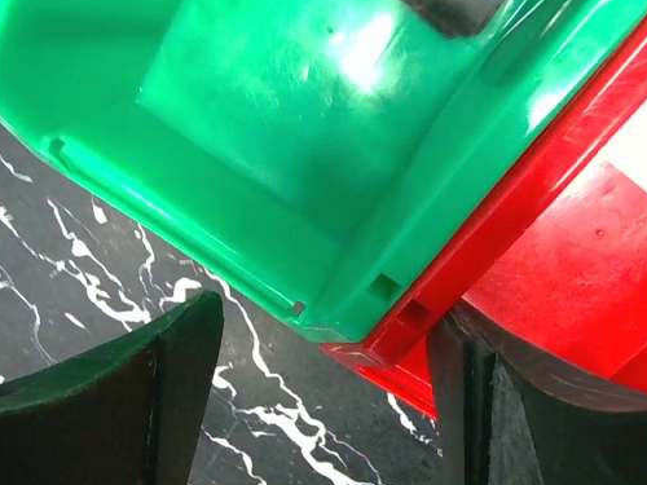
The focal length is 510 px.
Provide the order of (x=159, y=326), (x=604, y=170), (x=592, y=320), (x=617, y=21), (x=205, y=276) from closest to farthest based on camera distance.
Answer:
(x=617, y=21) → (x=159, y=326) → (x=604, y=170) → (x=592, y=320) → (x=205, y=276)

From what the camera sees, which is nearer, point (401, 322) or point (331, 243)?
point (401, 322)

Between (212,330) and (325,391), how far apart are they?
0.11 m

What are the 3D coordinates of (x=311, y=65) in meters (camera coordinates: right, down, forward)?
(-0.004, -0.063, 0.180)

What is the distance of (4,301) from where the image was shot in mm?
252

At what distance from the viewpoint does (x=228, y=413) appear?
0.825 ft

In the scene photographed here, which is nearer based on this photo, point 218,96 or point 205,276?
point 218,96

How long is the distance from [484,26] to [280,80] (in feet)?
0.24

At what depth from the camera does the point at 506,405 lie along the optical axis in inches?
3.22

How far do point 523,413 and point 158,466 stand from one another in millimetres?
68

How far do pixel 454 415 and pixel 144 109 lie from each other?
15.3 cm

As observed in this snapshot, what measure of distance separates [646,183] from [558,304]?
55 millimetres

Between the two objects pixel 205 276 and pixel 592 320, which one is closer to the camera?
pixel 592 320

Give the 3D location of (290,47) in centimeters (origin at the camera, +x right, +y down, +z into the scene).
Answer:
(-1.1, -6.9, 17.9)

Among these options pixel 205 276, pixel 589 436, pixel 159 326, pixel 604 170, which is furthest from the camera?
pixel 205 276

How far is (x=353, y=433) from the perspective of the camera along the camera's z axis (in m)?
0.24

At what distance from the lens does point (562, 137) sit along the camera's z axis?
0.334ft

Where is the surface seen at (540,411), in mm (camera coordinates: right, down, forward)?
(30, 23, 68)

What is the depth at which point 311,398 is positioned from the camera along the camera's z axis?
239 mm

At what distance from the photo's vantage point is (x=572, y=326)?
196 mm

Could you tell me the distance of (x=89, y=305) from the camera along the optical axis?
0.797 feet

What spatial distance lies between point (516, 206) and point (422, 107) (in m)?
0.08

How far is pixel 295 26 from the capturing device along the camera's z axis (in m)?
0.18
